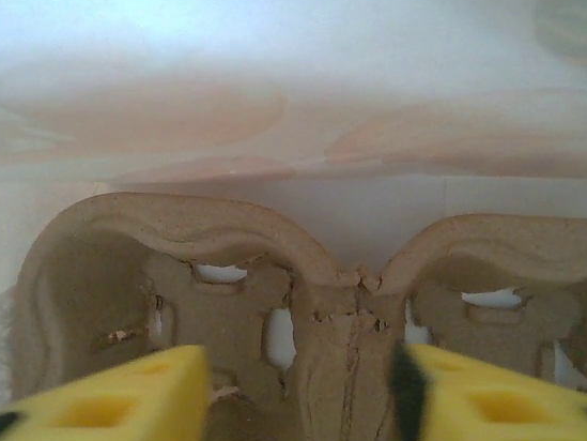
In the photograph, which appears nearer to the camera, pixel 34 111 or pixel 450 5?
pixel 450 5

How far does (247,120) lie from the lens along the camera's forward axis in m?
0.16

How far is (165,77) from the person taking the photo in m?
0.16

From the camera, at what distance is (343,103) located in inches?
6.16

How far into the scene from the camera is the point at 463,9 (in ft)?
0.48

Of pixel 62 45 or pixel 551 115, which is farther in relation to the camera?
pixel 62 45

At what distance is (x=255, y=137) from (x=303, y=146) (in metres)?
0.02

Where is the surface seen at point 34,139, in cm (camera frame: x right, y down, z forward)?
(-11.0, -3.4, 17.6)

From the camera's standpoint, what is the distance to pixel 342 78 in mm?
155

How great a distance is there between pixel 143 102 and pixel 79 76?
0.03 m

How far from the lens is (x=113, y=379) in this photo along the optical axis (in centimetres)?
7.5

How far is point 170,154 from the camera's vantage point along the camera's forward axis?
0.17m

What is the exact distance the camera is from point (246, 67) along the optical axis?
159 mm

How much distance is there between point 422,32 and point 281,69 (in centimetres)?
5.3

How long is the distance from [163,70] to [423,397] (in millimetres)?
148

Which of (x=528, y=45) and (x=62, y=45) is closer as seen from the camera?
(x=528, y=45)

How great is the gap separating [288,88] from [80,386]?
12.2 cm

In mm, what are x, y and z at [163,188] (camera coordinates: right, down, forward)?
(-53, -13, 171)

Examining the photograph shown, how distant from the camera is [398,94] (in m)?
0.15

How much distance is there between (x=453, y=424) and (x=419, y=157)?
4.34 inches

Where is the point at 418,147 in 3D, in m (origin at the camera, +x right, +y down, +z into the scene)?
(0.046, -0.027, 0.155)
